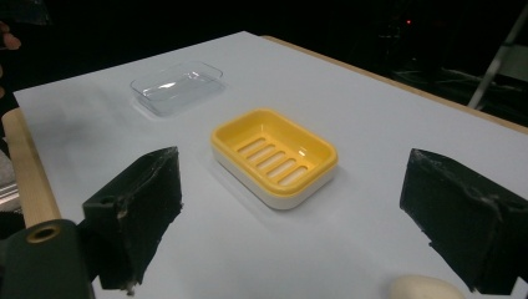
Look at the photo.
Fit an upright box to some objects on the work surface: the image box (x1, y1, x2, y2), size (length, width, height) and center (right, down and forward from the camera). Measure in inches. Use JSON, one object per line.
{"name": "yellow soap dish", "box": [212, 108, 337, 209], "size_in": [5.3, 3.9, 1.5], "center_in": [0.3, 0.4, 12.1]}

